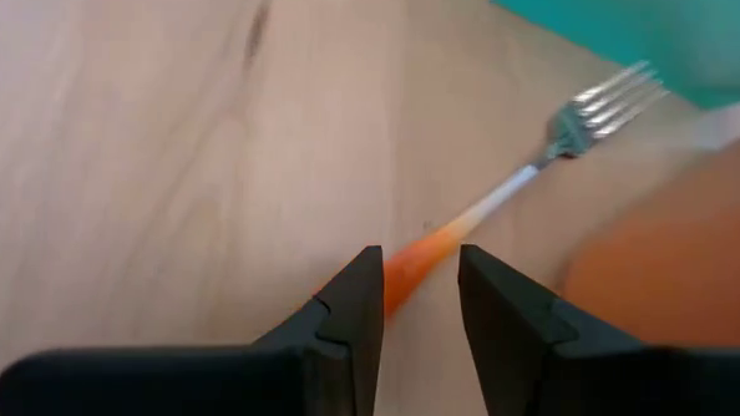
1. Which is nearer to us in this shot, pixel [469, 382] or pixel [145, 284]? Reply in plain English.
In this photo, of pixel [469, 382] and pixel [145, 284], the one closer to the camera is pixel [145, 284].
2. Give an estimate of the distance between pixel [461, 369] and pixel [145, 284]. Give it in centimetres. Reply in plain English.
In the real scene, pixel [461, 369] and pixel [145, 284] are separated by 9.5 cm, point to point.
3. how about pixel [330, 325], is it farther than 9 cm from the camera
no
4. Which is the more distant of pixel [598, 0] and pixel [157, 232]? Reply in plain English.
When pixel [598, 0] and pixel [157, 232] are compared by camera distance, the farther is pixel [598, 0].
